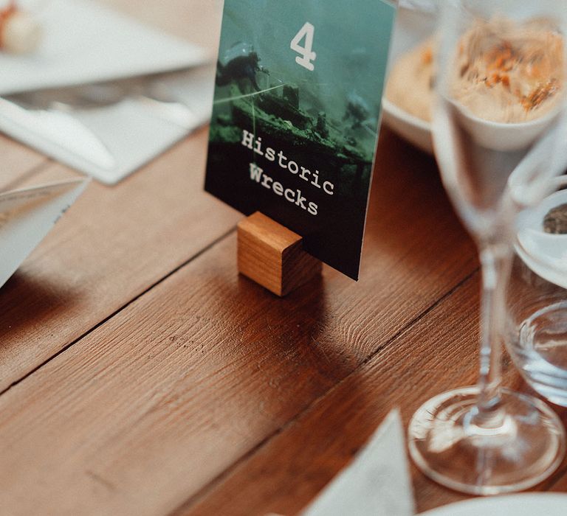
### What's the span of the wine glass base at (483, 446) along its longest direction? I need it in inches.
About 2.5 inches, I think.

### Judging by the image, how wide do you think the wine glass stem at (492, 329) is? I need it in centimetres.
About 0.9 centimetres.

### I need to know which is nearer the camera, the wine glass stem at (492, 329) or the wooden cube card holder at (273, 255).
The wine glass stem is closer to the camera.

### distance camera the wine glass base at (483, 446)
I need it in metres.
The camera is 0.544 metres from the wine glass base at (483, 446).

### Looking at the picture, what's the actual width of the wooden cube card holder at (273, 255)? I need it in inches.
The wooden cube card holder at (273, 255): about 1.2 inches.

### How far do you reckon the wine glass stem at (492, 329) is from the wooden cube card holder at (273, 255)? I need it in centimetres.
About 13.5 centimetres.

